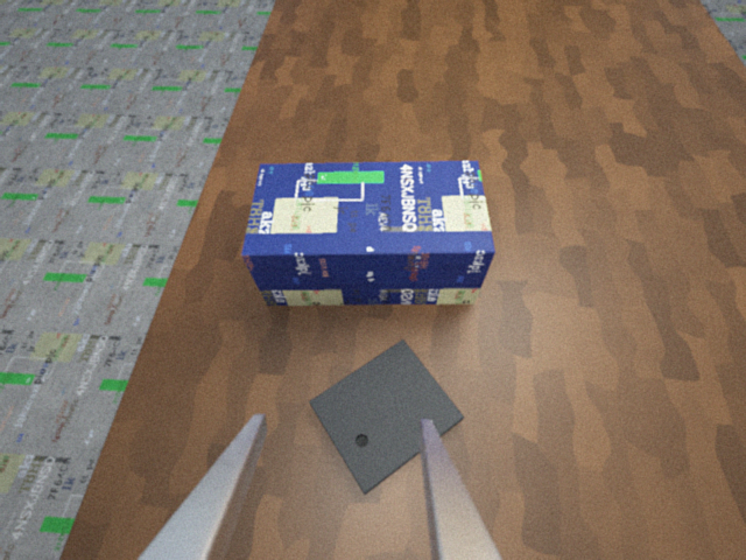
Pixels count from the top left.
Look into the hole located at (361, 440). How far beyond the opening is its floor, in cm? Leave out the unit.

0.7

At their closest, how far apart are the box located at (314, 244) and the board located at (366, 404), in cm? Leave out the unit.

3.1

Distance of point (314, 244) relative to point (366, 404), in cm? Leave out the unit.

10.5

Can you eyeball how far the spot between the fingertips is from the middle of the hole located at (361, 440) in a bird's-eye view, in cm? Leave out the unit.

1.8

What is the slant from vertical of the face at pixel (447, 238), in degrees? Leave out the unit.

90

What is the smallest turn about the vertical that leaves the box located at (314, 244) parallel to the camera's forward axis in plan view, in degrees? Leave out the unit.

88

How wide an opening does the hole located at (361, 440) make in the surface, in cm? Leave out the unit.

0.8

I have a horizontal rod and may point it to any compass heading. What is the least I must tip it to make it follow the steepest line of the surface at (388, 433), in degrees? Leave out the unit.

0

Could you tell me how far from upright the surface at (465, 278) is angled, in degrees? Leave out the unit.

0

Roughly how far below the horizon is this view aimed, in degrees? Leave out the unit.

59

